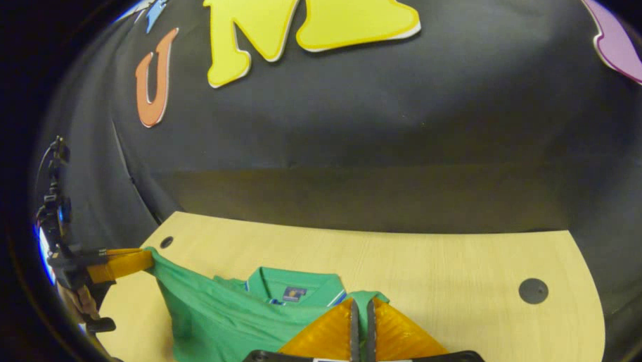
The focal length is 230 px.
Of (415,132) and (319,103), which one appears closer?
(415,132)

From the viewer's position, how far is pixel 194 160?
436mm

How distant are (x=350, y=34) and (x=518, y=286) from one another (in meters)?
0.435

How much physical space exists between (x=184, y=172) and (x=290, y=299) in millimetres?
403

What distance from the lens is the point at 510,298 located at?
17.8cm

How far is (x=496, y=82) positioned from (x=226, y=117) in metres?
0.386

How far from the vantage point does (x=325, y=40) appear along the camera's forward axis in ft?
0.733

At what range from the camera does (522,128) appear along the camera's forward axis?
172mm

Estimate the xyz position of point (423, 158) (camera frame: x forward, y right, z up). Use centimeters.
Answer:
(25.3, 12.4, 3.3)

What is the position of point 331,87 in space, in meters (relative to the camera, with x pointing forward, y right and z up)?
(0.252, 0.008, 0.128)

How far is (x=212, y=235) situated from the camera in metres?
0.497

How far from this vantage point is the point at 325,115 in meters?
0.272

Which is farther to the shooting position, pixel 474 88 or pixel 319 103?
pixel 319 103

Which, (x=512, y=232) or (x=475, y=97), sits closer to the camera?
(x=475, y=97)

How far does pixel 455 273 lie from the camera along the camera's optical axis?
25.6 centimetres

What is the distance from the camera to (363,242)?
370mm

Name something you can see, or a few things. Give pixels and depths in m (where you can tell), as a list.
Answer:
- shirt (216, 323)
- collar (294, 285): 0.323 m

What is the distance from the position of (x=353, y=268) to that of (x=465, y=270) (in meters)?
0.176
